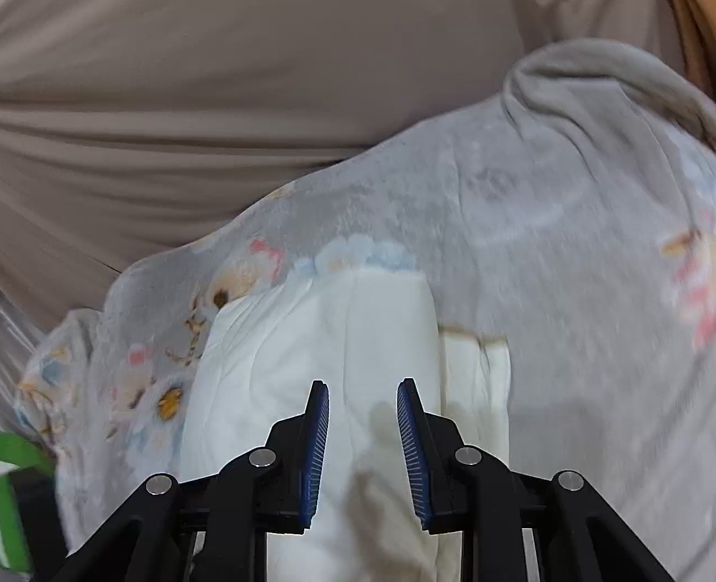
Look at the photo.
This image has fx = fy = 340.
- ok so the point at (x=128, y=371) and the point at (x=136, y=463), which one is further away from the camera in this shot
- the point at (x=128, y=371)
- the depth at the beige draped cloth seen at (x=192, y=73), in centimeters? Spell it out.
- thirty-six centimetres
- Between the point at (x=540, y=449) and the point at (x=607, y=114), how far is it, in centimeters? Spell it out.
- thirty-five centimetres
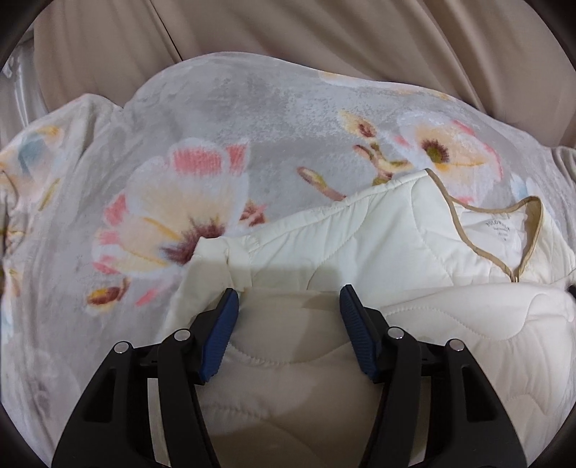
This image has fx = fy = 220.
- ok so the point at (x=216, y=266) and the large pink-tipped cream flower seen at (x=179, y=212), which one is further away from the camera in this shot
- the large pink-tipped cream flower seen at (x=179, y=212)
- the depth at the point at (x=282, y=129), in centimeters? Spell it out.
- twenty-one centimetres
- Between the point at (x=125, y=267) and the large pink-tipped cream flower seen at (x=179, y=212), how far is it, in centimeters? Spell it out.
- six centimetres
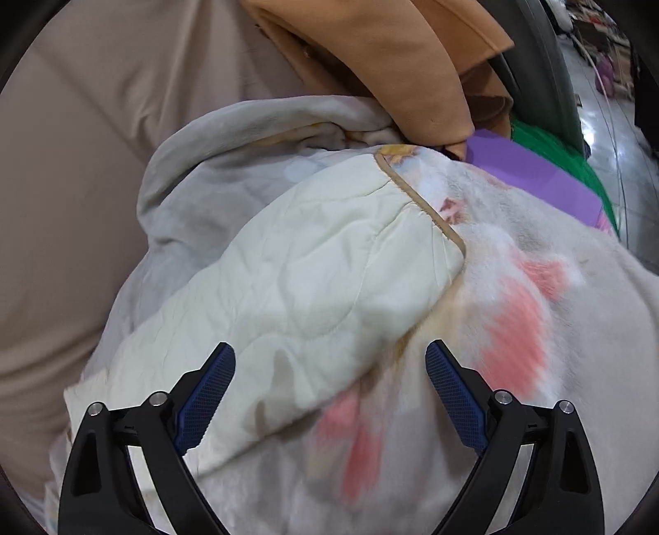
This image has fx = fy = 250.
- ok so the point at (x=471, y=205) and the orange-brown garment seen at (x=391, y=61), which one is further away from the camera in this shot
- the orange-brown garment seen at (x=391, y=61)
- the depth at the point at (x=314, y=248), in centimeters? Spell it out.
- fifteen centimetres
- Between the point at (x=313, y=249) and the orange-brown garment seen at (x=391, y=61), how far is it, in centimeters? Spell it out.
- nineteen centimetres
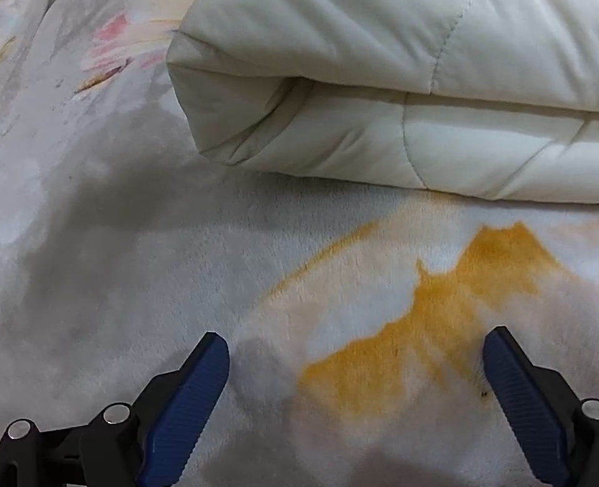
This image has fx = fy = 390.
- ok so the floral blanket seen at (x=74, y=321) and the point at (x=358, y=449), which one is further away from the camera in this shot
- the floral blanket seen at (x=74, y=321)
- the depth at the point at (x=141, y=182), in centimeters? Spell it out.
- sixteen centimetres
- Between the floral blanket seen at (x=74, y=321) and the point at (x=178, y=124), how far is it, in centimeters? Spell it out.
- eleven centimetres
